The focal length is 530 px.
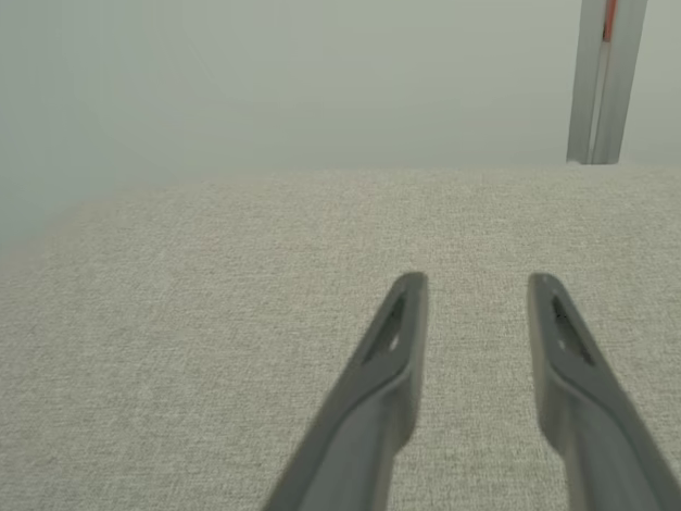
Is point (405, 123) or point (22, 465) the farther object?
point (405, 123)

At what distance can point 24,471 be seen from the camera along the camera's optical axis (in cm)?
24.5

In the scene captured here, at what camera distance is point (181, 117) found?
2.607 feet

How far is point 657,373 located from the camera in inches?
8.53

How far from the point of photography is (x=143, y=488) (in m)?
0.23

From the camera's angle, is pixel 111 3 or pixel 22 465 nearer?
pixel 22 465

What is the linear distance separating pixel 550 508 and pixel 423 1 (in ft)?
2.05

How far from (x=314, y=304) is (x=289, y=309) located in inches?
0.52

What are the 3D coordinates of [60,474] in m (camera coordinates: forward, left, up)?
(0.239, 0.111, -0.089)

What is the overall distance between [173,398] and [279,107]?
0.57 metres

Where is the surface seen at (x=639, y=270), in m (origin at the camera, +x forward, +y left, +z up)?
(0.278, -0.171, -0.008)

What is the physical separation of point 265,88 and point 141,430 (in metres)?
0.58

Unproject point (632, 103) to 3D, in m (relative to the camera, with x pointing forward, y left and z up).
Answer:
(0.653, -0.392, 0.208)

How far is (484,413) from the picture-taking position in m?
0.22

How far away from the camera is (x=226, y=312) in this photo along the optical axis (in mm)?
308

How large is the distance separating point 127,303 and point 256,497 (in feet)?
0.53

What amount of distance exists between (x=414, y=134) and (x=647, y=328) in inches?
21.60

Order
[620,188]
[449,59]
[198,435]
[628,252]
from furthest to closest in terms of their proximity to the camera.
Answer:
[449,59] > [620,188] > [628,252] > [198,435]

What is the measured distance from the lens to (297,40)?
70.8 cm

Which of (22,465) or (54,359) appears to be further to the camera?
(54,359)

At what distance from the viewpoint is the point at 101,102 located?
0.80 m

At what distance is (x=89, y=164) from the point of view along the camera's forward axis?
2.826 ft

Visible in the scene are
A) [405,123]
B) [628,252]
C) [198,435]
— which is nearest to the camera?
[198,435]
